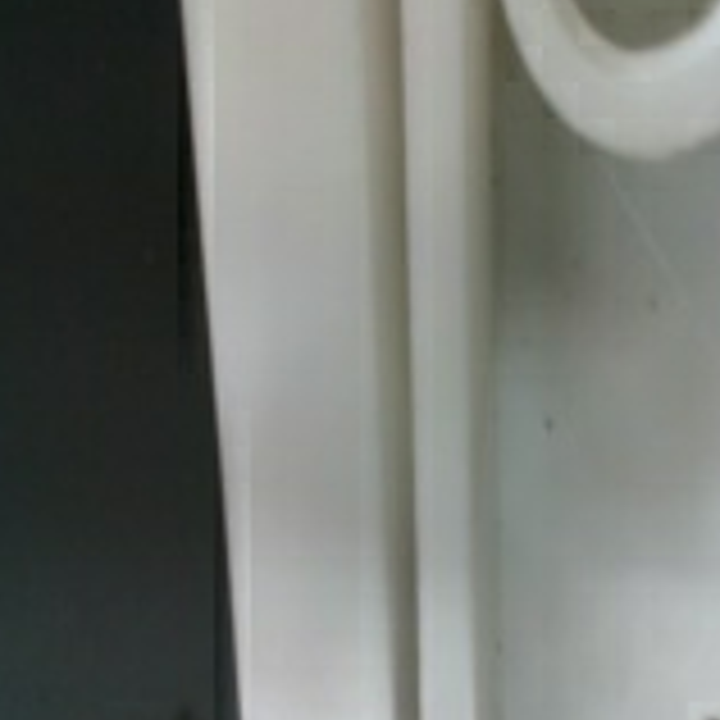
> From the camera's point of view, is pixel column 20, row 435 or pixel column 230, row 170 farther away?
Pixel column 20, row 435.
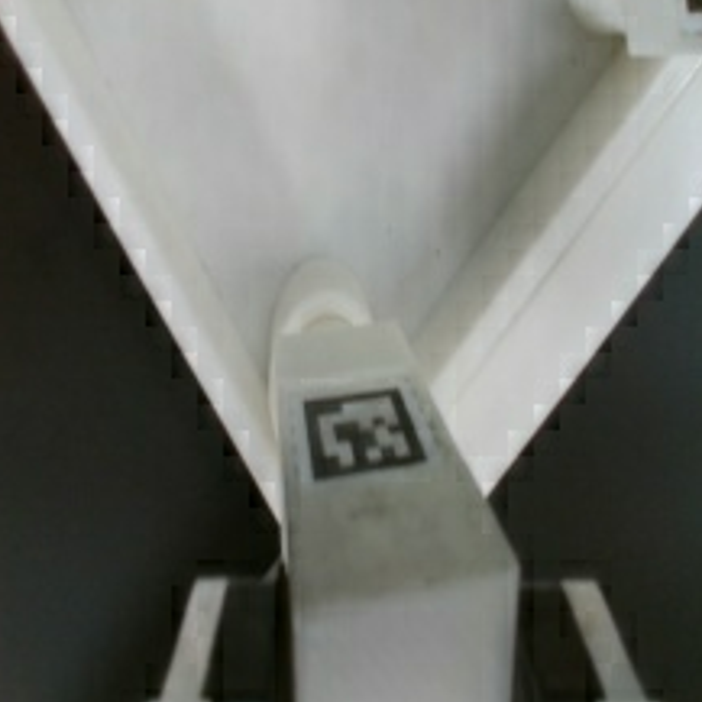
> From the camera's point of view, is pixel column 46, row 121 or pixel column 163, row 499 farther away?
Pixel column 163, row 499.
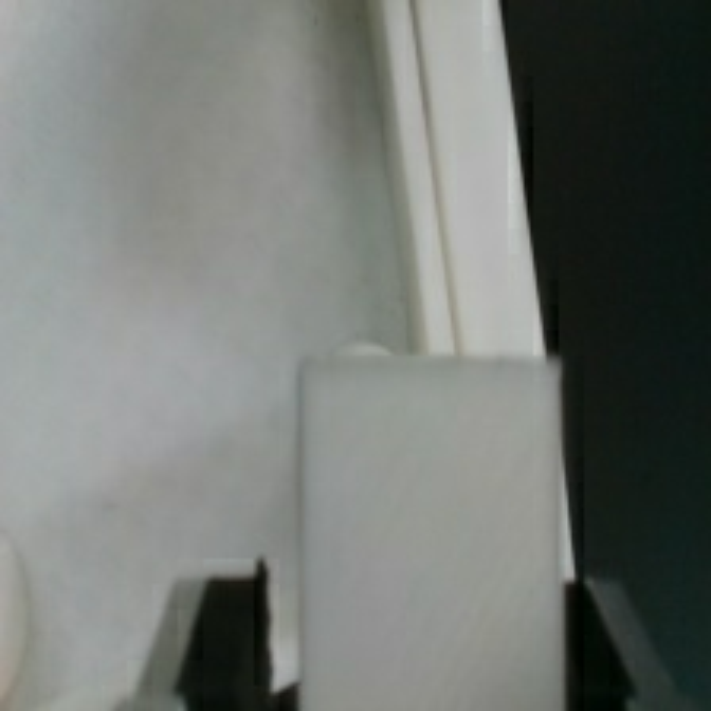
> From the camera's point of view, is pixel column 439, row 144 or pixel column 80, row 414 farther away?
Pixel column 80, row 414.
